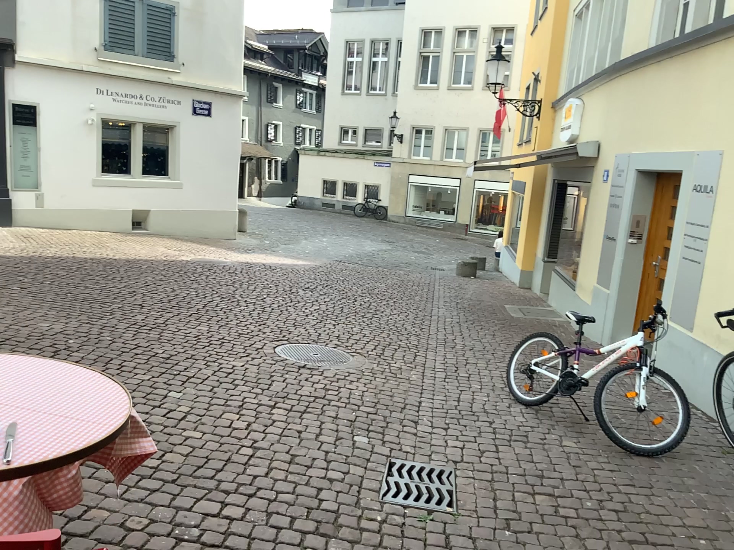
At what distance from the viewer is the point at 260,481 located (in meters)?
3.00

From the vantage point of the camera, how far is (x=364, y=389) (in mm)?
4699

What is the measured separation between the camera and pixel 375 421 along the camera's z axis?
4.10m

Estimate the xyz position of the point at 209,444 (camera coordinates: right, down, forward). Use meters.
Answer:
(-0.83, 0.93, 3.35)

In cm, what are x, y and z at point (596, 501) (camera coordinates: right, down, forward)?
(122, 117, 317)

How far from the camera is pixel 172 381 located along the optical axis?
426 centimetres

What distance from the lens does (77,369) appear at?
6.04ft

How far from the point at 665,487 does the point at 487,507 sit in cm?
114

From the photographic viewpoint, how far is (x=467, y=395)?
16.0ft

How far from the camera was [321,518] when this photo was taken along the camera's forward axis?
273 centimetres

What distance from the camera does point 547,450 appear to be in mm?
3869

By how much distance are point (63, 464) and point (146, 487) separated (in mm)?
1507

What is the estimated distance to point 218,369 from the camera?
15.2 ft

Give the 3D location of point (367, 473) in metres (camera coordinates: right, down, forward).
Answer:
(0.03, 1.07, 3.30)

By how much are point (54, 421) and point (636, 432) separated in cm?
376
